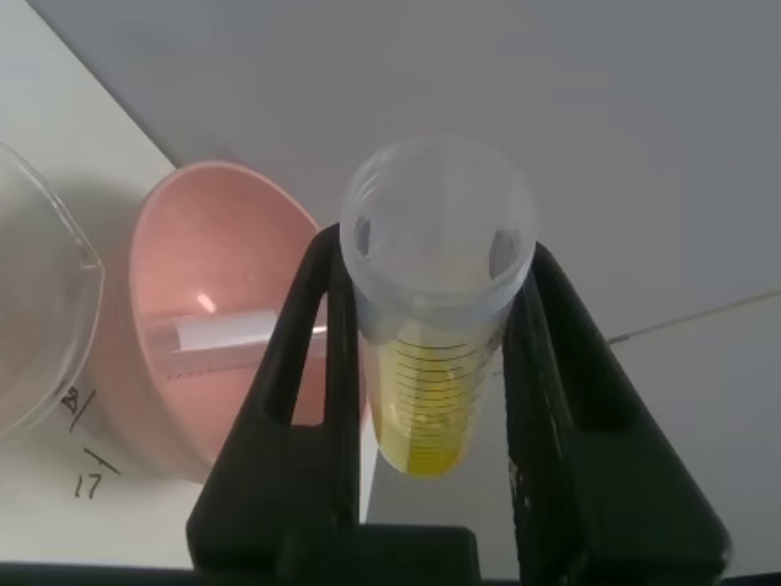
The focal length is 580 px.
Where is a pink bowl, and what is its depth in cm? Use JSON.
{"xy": [223, 230], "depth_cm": 29.2}
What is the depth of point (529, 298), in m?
0.101
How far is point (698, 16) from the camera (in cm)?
25.4
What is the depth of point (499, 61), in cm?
27.9
